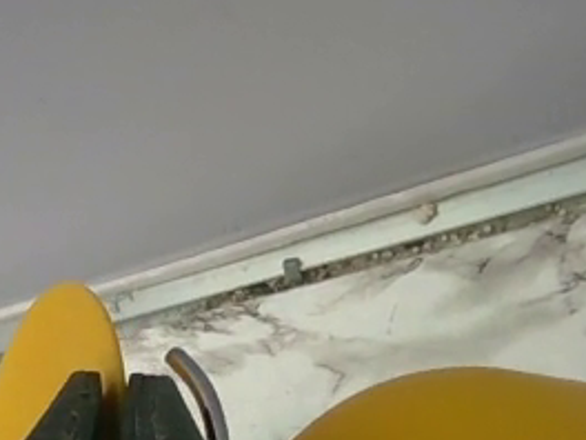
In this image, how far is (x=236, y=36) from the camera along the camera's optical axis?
12.47 inches

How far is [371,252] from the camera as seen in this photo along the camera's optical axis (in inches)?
17.33

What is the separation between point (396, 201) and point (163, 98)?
0.14 m

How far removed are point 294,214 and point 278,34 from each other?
16.0 centimetres

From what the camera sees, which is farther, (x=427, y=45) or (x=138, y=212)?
(x=138, y=212)

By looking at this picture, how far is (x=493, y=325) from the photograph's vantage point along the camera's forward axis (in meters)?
0.40

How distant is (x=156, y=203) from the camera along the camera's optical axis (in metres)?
0.44

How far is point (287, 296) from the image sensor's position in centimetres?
45.7

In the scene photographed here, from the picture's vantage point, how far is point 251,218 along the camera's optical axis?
1.554 feet

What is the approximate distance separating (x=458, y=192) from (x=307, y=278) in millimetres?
86

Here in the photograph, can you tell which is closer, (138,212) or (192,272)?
(138,212)

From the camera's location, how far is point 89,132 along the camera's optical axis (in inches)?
14.52

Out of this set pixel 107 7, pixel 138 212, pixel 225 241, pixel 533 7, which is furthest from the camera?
pixel 225 241

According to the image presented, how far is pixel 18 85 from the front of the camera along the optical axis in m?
0.33

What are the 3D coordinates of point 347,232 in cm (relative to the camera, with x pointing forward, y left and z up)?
(45.2, -2.6, -0.7)

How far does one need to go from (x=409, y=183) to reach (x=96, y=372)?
0.31m

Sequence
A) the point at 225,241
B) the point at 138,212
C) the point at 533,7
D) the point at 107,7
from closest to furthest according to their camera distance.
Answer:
the point at 107,7 → the point at 533,7 → the point at 138,212 → the point at 225,241

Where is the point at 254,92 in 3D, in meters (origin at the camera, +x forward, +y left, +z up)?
(0.354, 0.016, 0.050)

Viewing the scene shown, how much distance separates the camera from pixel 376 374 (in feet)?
1.38

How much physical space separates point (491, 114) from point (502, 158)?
3.4 centimetres

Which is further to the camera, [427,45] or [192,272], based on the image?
[192,272]

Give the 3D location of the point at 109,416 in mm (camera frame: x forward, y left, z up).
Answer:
(125, 27, -29)

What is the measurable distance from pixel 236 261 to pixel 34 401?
0.32 m
